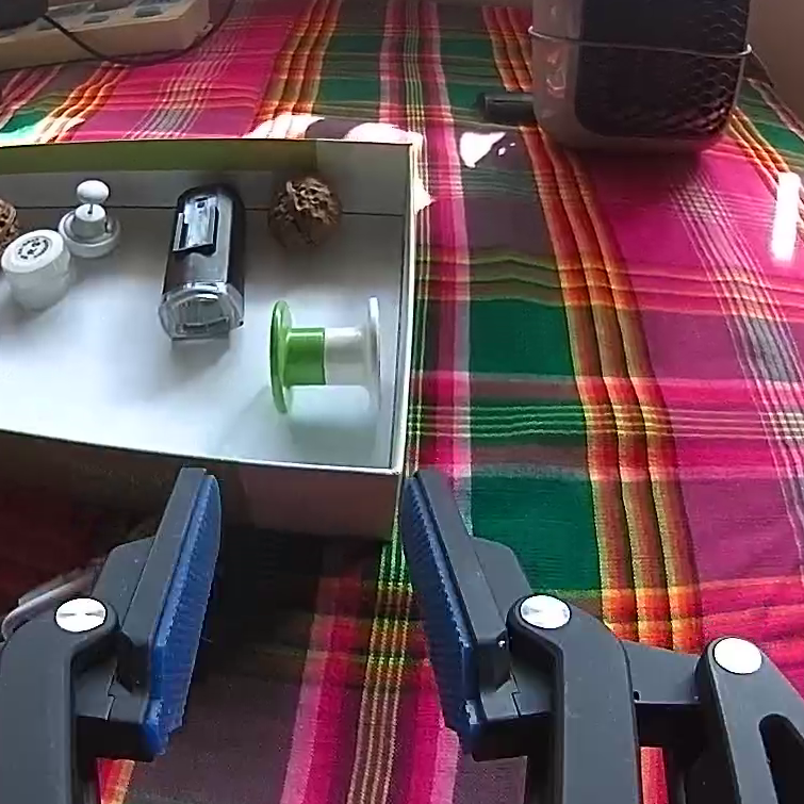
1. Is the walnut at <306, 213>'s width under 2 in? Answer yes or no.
yes
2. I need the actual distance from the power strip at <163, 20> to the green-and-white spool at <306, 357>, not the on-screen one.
about 13.0 in
